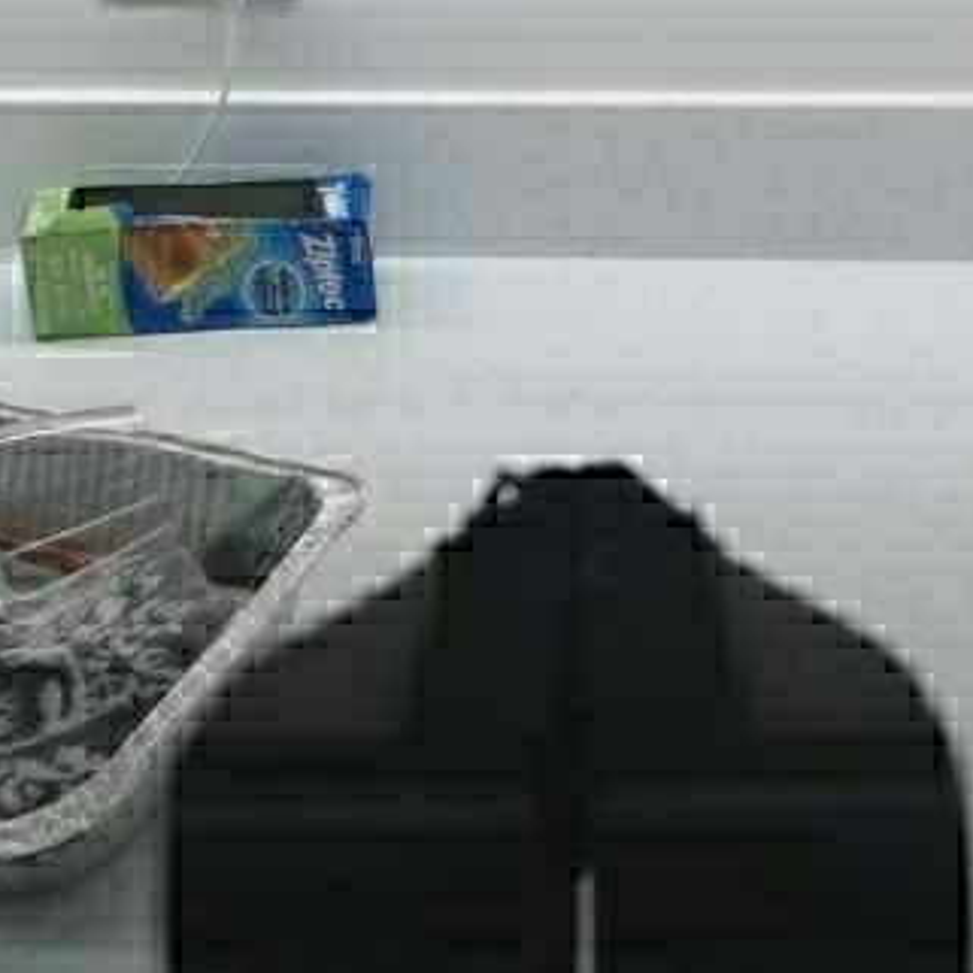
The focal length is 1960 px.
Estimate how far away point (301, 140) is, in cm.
101.6
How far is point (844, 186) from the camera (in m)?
1.02
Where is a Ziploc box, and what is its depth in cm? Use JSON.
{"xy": [183, 256], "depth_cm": 96.8}
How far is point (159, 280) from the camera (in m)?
0.97
